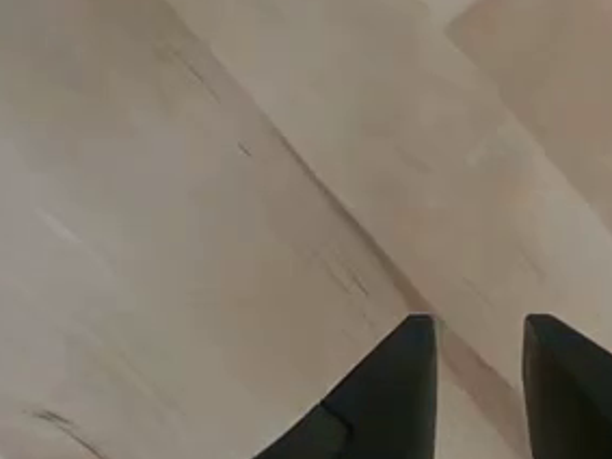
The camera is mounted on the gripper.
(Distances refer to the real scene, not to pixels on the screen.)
Prompt: distance from the spot at [569, 146] to the spot at [351, 269]? Roughly is fine.
Response: 61 millimeters

Prompt: From this vantage point, how far off is the spot at [336, 416]? Roughly is fine.
Response: 72 millimeters

Prompt: Tell me the distance from the camera to the spot at [468, 48]. Roughly is fine.
Response: 163 millimeters

Prompt: Depth of the spot at [234, 89] from the viewer? Roughly is fine.
Response: 163 millimeters

Prompt: Measure the spot at [606, 237] to the spot at [468, 48], straight line. Roughly is fine.
Response: 57 millimeters

Prompt: what is distance of the spot at [569, 146] to the camera
Roughly is fine.
Response: 163 millimeters

Prompt: Roughly how far is the spot at [565, 405] from the spot at [234, 89] in the actual scene? Roughly is fine.
Response: 107 millimeters

